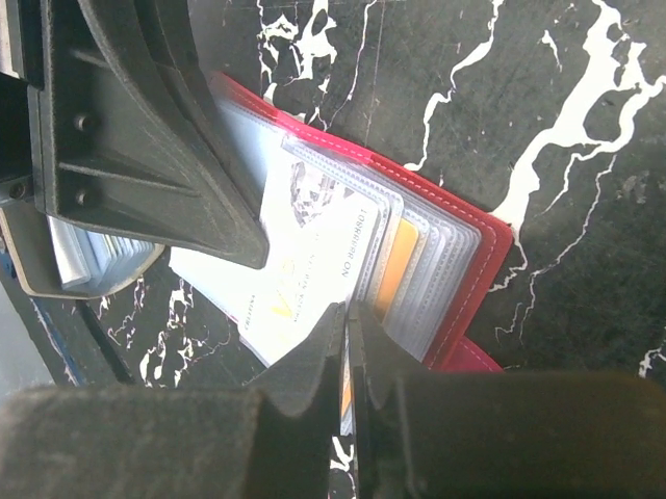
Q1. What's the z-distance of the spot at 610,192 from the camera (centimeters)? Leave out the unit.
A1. 11.6

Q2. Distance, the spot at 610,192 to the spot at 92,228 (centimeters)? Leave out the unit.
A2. 17.8

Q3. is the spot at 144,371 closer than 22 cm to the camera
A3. no

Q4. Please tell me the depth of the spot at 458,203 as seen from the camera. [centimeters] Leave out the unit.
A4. 14.3

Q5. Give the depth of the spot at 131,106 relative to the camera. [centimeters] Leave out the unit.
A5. 16.0

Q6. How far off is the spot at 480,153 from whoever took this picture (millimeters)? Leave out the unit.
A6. 138

